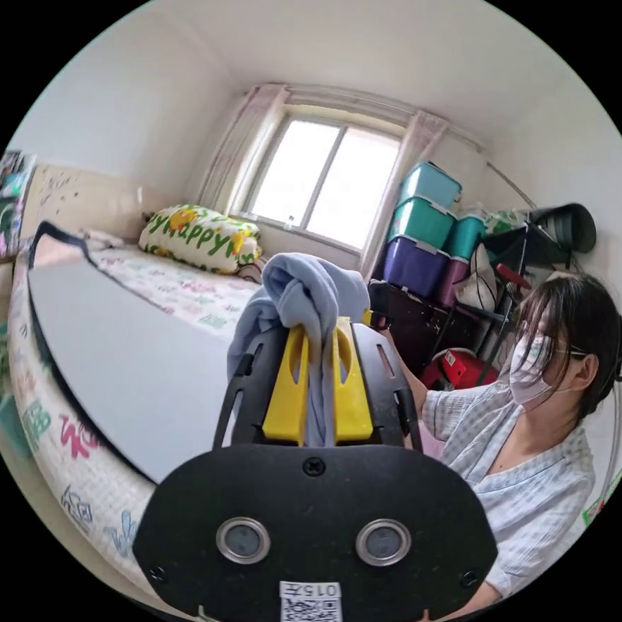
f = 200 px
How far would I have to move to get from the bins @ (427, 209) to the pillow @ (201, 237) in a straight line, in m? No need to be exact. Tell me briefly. Measured in 3D, the distance from the bins @ (427, 209) to the pillow @ (201, 237) is 1.76 metres.
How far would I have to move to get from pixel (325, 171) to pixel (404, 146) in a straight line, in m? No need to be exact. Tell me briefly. Measured in 3D, the distance from pixel (325, 171) to pixel (404, 146) is 0.93 metres.
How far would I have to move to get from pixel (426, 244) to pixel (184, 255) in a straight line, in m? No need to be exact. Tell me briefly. Measured in 3D, the distance from pixel (426, 244) to pixel (184, 255) is 1.91 metres.
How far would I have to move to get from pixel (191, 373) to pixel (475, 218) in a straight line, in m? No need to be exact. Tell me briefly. Measured in 3D, the distance from pixel (191, 373) to pixel (475, 218) is 1.78 metres.
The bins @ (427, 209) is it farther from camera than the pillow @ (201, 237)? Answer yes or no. No.
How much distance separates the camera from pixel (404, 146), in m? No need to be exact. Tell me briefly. The depth of pixel (404, 146) is 1.43 metres.
